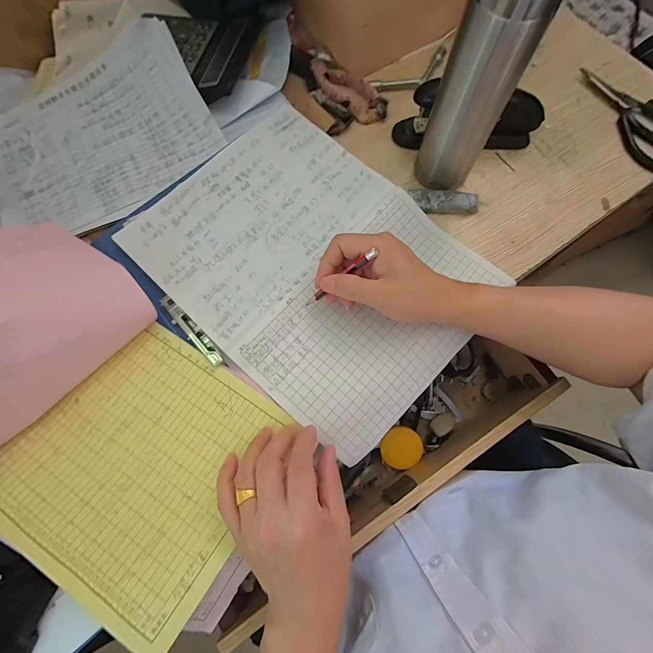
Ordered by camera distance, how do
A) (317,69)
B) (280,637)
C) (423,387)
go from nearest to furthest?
(280,637) → (423,387) → (317,69)

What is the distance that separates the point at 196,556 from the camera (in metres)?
0.265

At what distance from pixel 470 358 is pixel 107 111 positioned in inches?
21.68

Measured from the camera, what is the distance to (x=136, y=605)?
0.244 metres

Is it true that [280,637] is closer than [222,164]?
Yes

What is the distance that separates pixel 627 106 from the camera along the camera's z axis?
42.1 cm

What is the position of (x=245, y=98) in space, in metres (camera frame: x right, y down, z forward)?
(-0.098, -0.277, 0.400)

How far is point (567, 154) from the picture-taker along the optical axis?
15.94 inches

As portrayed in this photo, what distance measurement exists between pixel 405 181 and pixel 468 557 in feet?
1.257

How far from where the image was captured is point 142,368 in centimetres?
31.3

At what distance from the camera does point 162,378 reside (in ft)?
1.020

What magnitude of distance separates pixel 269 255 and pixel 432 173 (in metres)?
0.207

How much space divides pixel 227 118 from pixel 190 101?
1.66 inches

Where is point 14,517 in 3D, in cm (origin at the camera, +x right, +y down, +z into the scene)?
(-24.5, 15.0, 25.8)

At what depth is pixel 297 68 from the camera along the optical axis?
44.1cm

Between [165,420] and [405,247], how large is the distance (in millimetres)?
267

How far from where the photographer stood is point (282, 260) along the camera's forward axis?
0.347m

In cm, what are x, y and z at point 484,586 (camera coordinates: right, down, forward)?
(10.8, 17.8, 22.5)

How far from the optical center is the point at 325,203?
369 mm

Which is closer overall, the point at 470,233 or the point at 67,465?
the point at 67,465

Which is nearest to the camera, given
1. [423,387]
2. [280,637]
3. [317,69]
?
[280,637]

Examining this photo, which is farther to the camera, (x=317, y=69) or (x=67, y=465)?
(x=317, y=69)

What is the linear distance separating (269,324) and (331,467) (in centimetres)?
14.4
